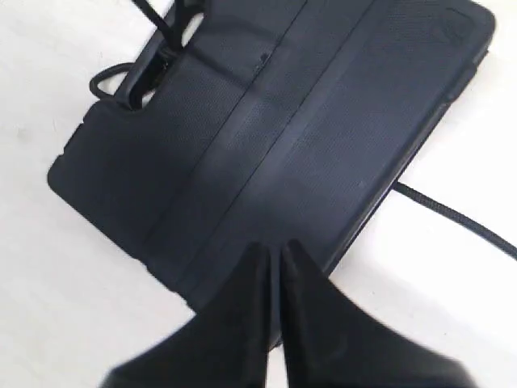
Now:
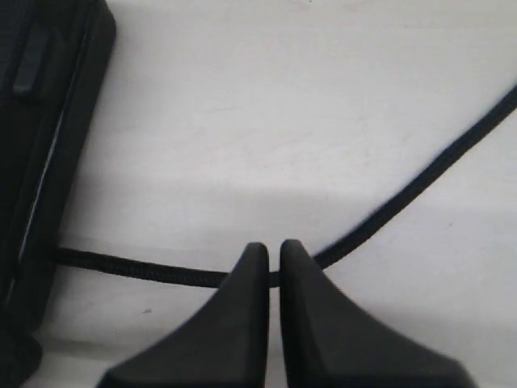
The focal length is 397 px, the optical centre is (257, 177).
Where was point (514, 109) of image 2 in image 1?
out of view
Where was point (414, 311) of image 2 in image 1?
out of view
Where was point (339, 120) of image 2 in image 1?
out of view
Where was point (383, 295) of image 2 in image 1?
out of view
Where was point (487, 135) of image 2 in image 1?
out of view
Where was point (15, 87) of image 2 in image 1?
[446, 93]
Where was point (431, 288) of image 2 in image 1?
out of view
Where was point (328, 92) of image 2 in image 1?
out of view
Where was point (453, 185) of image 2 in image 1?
out of view
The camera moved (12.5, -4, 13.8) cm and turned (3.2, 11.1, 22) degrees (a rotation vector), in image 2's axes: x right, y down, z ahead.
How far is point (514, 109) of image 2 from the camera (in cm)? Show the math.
Same point in image 1: out of view, so can't triangulate
Depth: about 17.7 cm
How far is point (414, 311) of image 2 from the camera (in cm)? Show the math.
Same point in image 1: out of view, so can't triangulate
Depth: about 16.9 cm
